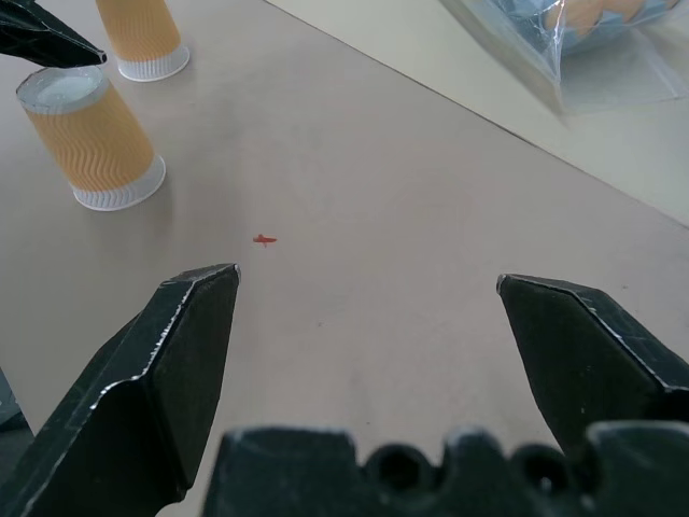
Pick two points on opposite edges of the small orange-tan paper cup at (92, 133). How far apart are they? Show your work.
True span ≈ 6.0 cm
Edges: (54, 157), (130, 112)
Span in the image = √((130 - 54)² + (157 - 112)²) = 88 px
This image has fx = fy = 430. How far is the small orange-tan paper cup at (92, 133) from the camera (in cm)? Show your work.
Depth = focal length · true span / span in the image = 430 · 6.0 / 88 = 29.3 cm
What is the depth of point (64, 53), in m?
0.261
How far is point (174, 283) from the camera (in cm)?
7.5
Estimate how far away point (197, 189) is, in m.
0.334
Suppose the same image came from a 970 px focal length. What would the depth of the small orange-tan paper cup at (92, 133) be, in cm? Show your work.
Depth = focal length · true span / span in the image = 970 · 6.0 / 88 = 66.1 cm
